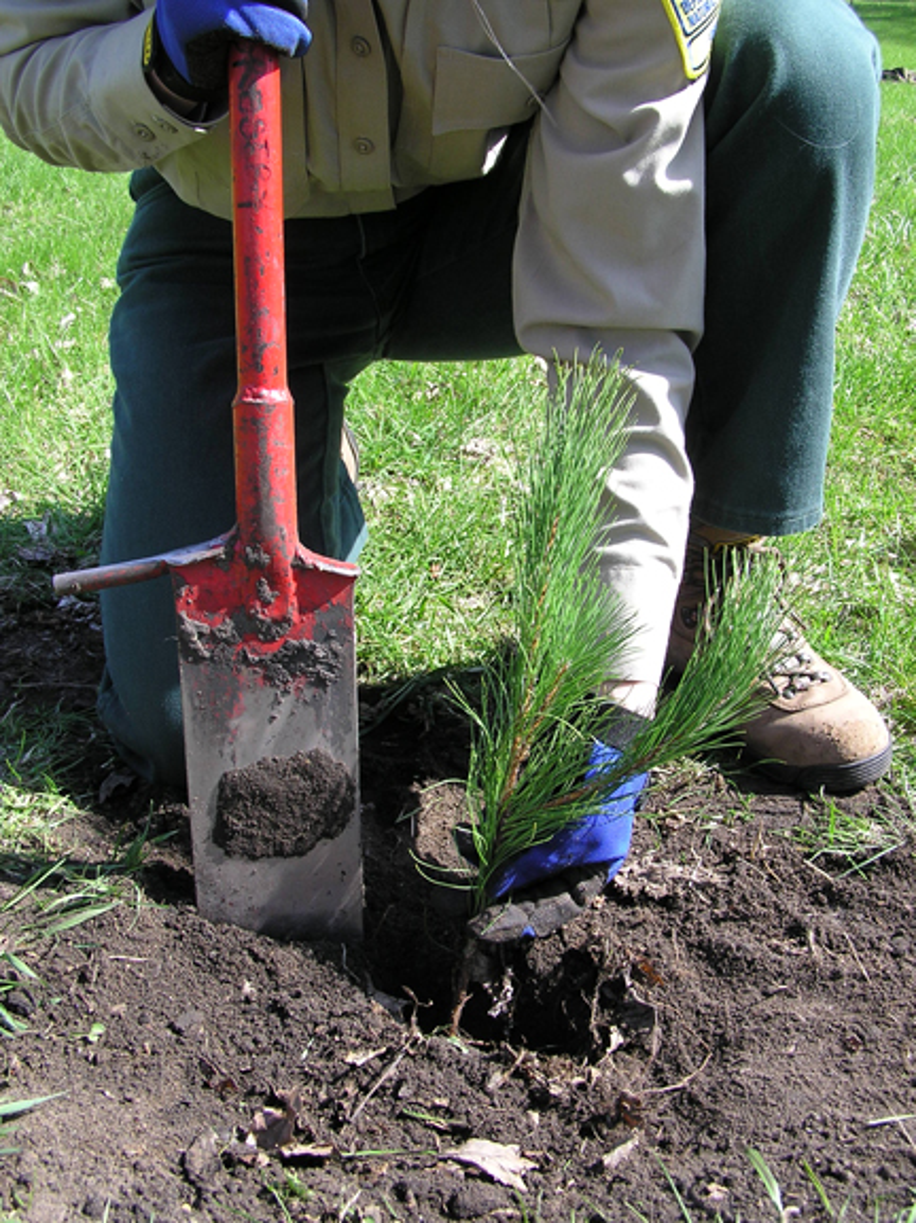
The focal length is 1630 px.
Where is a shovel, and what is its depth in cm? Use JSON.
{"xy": [266, 615], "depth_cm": 129.3}
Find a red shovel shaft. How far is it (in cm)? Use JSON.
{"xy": [259, 310], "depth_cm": 120.3}
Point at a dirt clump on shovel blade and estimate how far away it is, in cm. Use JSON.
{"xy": [283, 806], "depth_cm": 133.1}
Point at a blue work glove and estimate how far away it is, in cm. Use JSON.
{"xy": [565, 863], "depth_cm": 128.3}
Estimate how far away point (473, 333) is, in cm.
168.7
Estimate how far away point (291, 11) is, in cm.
122.6
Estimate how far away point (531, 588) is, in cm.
117.0
